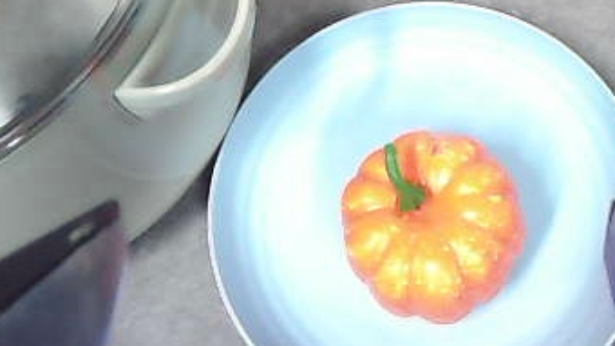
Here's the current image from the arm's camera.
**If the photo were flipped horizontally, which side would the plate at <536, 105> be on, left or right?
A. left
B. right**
A

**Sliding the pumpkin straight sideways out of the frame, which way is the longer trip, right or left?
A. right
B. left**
B

